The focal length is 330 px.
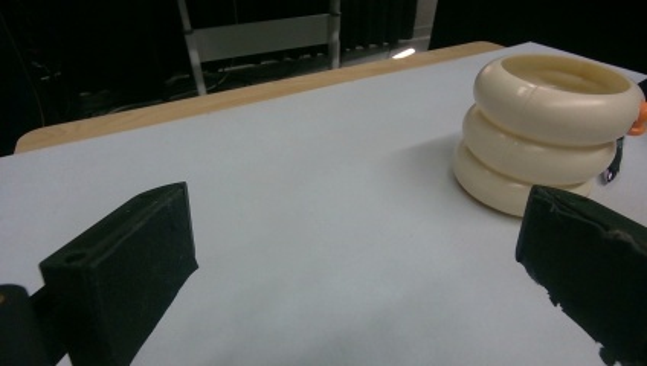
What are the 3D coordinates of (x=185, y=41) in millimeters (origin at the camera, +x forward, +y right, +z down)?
(1503, -631, -648)

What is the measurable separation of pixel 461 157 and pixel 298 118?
184 mm

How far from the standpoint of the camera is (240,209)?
25.9cm

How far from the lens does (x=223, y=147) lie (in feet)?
1.078

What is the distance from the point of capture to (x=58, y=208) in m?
0.258

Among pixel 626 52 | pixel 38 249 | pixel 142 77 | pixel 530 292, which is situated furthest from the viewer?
pixel 142 77

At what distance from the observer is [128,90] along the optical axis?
63.50 inches

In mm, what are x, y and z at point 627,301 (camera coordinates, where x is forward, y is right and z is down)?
(60, 55, 21)

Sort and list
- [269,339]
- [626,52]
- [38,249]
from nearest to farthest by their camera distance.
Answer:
[269,339] < [38,249] < [626,52]

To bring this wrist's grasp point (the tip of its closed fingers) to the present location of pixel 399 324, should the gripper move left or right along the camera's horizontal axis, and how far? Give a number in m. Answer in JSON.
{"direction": "right", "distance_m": 0.033}

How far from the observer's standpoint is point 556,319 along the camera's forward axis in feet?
0.627

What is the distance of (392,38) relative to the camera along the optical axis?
2571 millimetres

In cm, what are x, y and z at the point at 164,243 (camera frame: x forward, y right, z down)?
(7.3, -3.6, 1.3)

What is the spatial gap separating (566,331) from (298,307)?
0.153 m

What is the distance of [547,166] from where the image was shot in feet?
0.719

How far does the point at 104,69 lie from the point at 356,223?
1.799 m

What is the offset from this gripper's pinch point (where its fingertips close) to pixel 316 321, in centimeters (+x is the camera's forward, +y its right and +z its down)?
(7.6, -1.4, 7.1)

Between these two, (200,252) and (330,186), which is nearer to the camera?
(200,252)

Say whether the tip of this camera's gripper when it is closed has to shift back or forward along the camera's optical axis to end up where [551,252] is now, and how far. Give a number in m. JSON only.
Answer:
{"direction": "back", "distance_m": 0.039}

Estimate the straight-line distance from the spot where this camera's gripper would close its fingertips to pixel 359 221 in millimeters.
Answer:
140

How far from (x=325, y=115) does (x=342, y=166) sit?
0.103 m

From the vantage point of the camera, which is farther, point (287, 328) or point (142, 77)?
point (142, 77)

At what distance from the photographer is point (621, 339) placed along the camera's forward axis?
0.061 meters

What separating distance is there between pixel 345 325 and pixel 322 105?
0.910ft

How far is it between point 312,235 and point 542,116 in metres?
0.168

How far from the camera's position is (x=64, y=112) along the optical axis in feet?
4.501

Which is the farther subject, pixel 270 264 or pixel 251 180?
pixel 251 180
